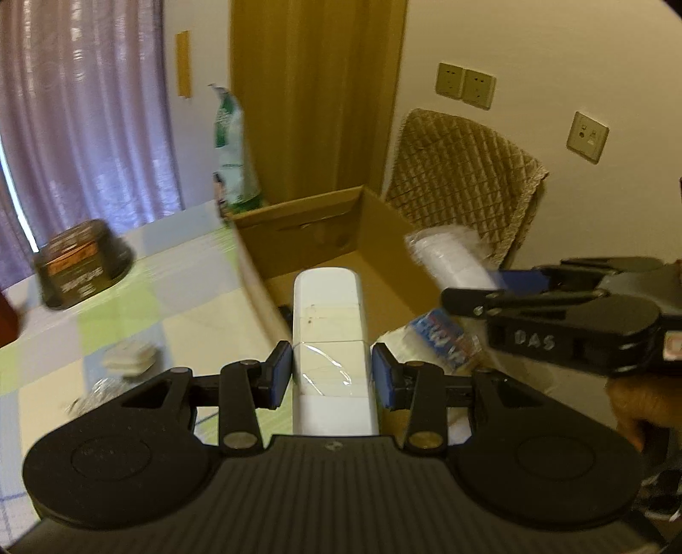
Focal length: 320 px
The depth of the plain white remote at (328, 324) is 6 inches.
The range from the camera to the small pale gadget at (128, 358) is 12 inches.
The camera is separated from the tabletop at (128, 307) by 17 inches.
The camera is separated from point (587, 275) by 6 inches.
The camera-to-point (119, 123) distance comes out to 40 inches.
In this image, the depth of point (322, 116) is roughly 29 inches.
